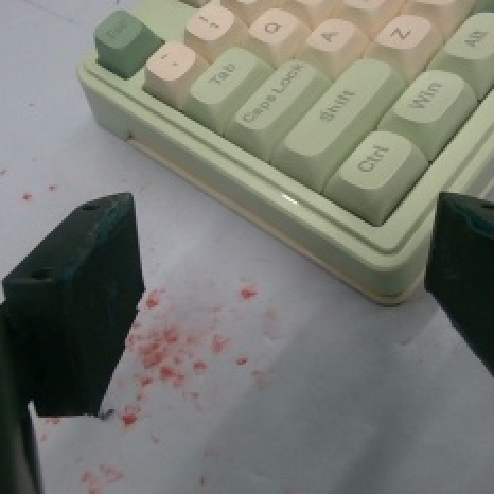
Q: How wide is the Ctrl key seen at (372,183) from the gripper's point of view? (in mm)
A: About 23 mm across.
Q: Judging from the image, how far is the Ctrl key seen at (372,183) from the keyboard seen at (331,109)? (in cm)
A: 2.7 cm
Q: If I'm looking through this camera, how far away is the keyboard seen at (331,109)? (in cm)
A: 12.6 cm, roughly.
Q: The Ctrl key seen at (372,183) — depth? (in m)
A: Close to 0.113 m.
